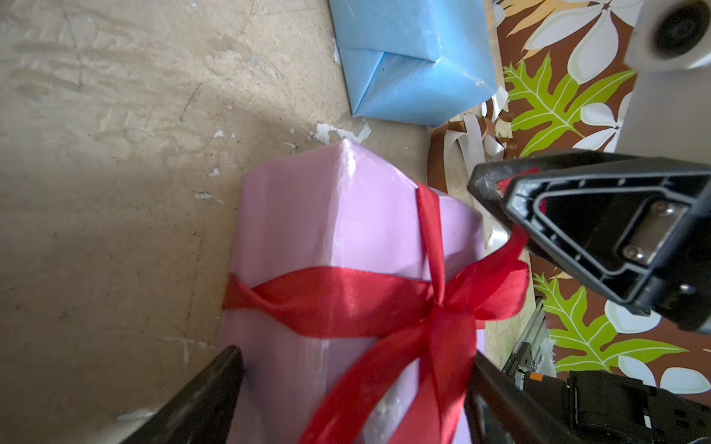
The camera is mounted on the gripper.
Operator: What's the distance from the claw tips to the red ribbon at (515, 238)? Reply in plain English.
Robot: 95 millimeters in a straight line.
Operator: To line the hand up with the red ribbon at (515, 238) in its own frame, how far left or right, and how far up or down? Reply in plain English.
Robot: It's 80 millimeters right and 24 millimeters up in the gripper's frame.
